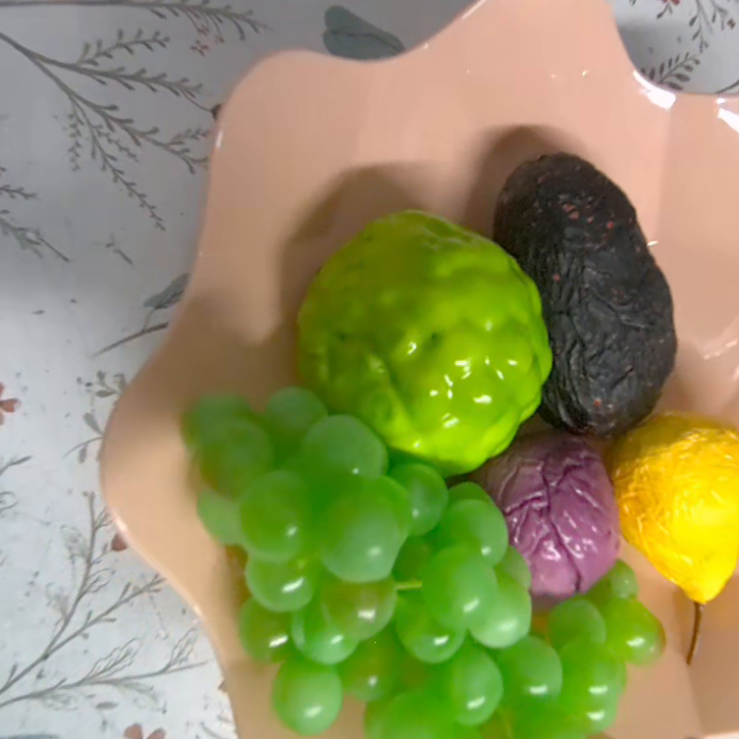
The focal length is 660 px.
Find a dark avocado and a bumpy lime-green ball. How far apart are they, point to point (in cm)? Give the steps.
Dark avocado: at (569, 230), depth ≈ 20.0 cm
Bumpy lime-green ball: at (425, 352), depth ≈ 16.9 cm
Difference across the image ≈ 5.7 cm
Depth difference = 20.0 − 16.9 = 3.1 cm
Total distance = √(difference across the image² + depth difference²) = √(5.7² + 3.1²) = 6.5 cm
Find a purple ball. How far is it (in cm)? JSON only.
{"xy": [550, 484], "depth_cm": 20.2}
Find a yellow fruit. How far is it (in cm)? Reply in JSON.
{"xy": [687, 475], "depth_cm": 21.3}
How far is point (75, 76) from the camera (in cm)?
21.4
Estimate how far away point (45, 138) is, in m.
0.21
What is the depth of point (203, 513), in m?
0.16
